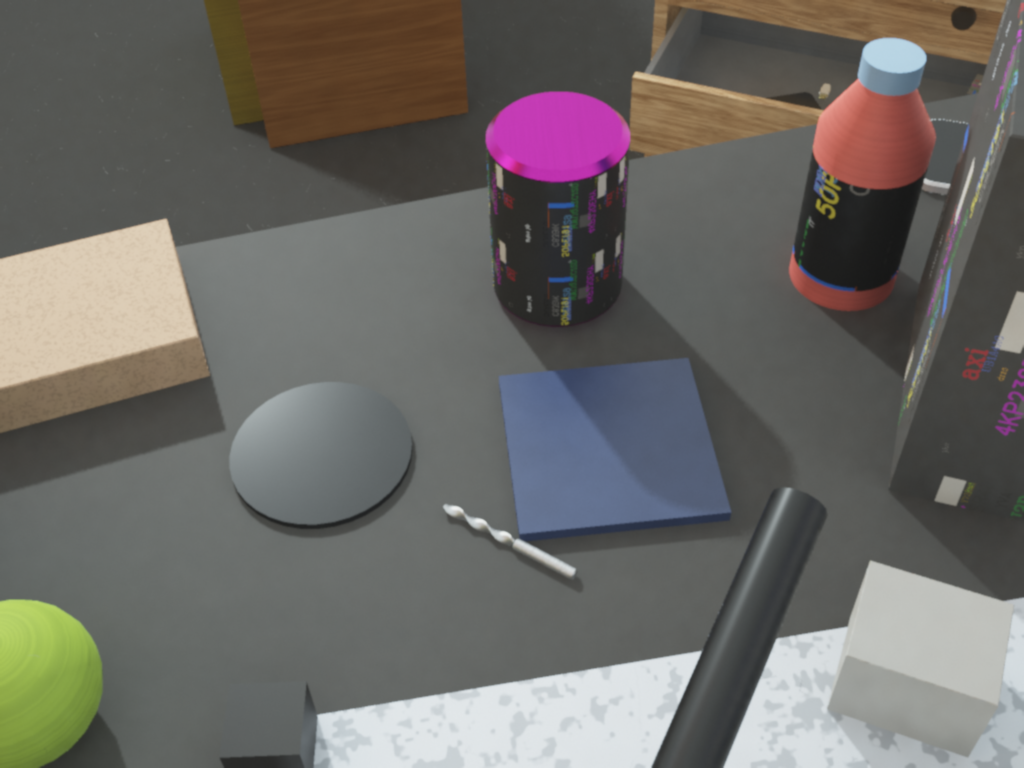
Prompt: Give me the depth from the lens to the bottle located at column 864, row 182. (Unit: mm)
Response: about 610 millimetres

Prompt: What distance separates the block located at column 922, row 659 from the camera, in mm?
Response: about 479 millimetres

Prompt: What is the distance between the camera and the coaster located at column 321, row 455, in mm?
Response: about 612 millimetres

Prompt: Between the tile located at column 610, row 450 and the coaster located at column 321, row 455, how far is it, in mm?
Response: about 147 millimetres

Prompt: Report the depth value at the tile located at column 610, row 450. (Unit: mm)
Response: about 605 millimetres

